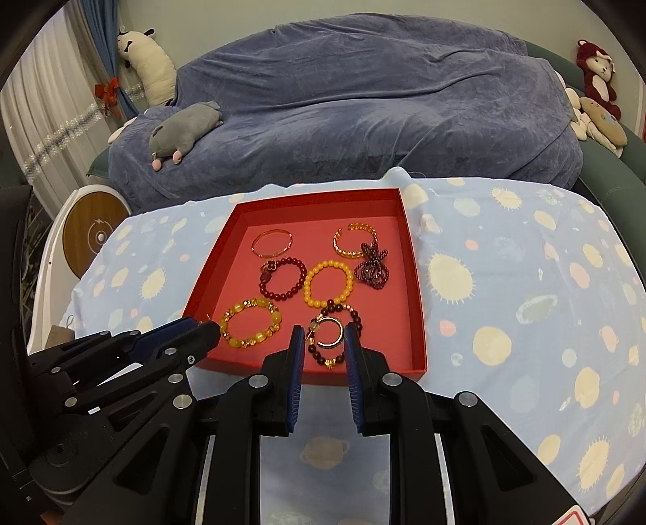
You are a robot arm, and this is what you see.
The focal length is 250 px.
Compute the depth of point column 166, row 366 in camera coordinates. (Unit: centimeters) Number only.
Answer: 8.9
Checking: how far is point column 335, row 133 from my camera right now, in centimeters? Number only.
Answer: 76.4
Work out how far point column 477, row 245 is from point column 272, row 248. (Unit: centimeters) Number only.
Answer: 28.6
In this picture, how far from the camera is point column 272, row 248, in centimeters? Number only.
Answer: 35.0
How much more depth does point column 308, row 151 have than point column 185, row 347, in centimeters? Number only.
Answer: 68.0
